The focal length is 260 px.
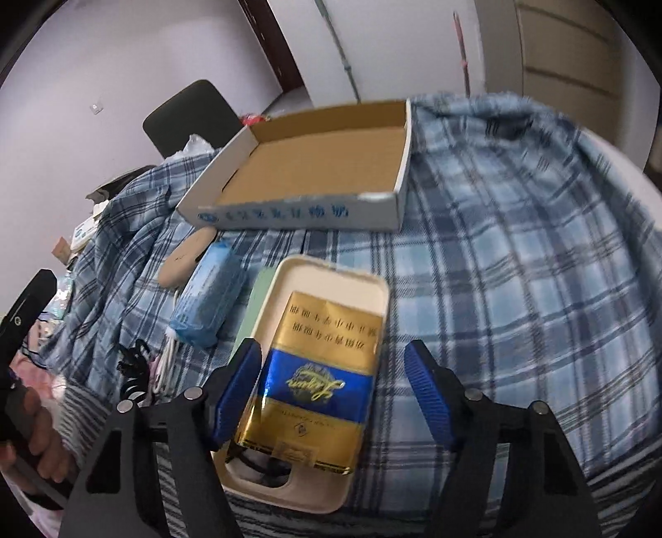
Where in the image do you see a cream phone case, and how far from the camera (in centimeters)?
(319,277), 16.1 centimeters

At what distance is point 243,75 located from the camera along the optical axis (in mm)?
2309

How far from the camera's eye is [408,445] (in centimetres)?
10.7

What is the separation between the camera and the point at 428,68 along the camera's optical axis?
849 millimetres

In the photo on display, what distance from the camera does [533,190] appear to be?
0.538 ft

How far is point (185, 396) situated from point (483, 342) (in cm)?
14.7

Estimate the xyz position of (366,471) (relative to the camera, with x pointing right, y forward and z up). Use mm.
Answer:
(20, 105, -103)

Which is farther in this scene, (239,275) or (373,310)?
(239,275)

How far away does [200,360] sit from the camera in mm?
177

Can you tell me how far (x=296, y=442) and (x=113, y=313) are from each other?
11.77 inches

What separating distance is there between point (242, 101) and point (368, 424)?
10.851 feet

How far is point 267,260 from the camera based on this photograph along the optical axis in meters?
0.21

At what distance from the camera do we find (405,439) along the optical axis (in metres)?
0.11

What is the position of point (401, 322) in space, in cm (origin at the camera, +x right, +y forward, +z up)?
(4.3, 14.8, -2.8)

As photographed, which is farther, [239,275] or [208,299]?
[239,275]

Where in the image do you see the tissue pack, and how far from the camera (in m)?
[209, 298], 0.163 m

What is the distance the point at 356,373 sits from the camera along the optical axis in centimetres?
11.6

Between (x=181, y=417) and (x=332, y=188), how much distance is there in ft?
0.73

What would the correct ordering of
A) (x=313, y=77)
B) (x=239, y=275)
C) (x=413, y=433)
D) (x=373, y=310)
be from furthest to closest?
(x=313, y=77) > (x=239, y=275) > (x=373, y=310) > (x=413, y=433)
